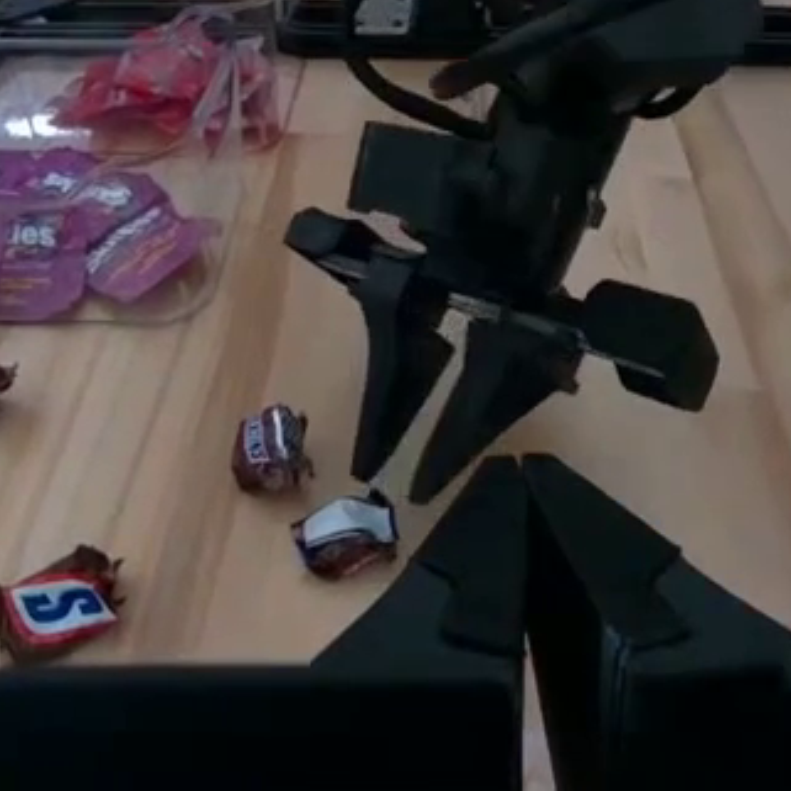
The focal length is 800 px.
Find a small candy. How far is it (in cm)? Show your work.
Pixel: (48, 609)
Opposite edges: (44, 570), (78, 644)
Size in pixels = √((78 − 44)² + (644 − 570)²) = 81 px
True size ≈ 3.0 cm
Depth = focal length × true size / size in pixels = 800 × 3.0 / 81 = 29.6 cm
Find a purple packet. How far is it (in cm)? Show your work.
Pixel: (146, 250)
Opposite edges: (94, 290), (183, 220)
Size in pixels = √((183 − 94)² + (290 − 220)²) = 113 px
True size ≈ 6.3 cm
Depth = focal length × true size / size in pixels = 800 × 6.3 / 113 = 44.6 cm
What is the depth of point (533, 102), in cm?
26.9
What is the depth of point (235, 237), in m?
0.477
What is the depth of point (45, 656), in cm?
29.4
